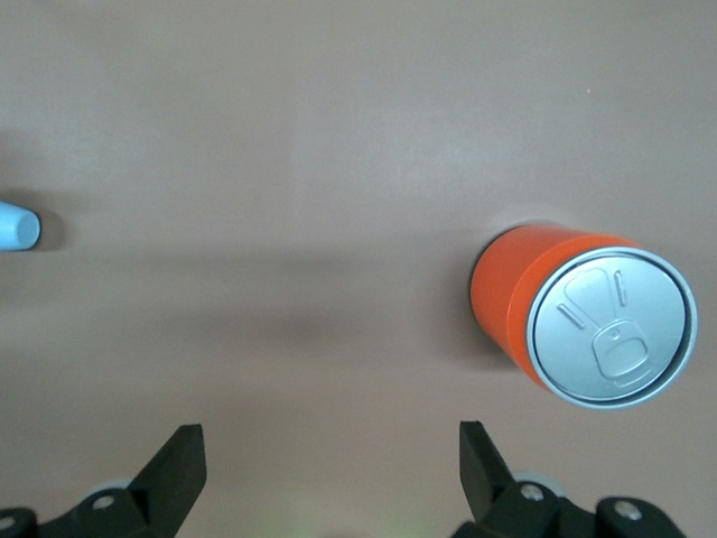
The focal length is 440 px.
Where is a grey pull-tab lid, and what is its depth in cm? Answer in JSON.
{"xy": [611, 335], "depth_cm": 41.9}
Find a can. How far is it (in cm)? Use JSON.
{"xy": [594, 314], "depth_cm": 41.7}
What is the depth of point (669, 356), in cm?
42.8
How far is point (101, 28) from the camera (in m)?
0.572
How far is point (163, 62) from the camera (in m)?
0.578
